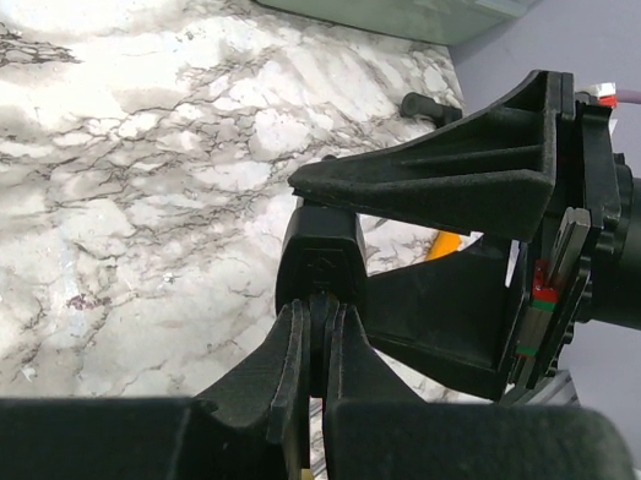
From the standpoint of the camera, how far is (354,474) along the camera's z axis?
0.030m

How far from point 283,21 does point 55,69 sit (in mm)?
246

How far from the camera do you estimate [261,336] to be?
37.6cm

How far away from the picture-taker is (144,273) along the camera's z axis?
0.331 meters

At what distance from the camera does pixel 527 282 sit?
155mm

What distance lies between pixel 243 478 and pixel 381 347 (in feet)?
0.456

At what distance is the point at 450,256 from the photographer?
0.217 m

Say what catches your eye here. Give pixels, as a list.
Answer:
- thin dark key (315, 323)

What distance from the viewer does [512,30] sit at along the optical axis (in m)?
0.695

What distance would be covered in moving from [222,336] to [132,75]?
206mm

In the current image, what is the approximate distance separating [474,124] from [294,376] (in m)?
0.128

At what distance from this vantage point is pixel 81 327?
0.970ft

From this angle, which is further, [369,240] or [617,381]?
[617,381]

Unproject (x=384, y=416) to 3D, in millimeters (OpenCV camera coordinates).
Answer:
(4, 12, 32)

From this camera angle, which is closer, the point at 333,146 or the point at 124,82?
the point at 124,82

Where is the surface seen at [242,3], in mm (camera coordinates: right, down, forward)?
(-75, -227, 469)

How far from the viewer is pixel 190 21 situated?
16.57 inches

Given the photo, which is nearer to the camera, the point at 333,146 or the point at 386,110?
the point at 333,146
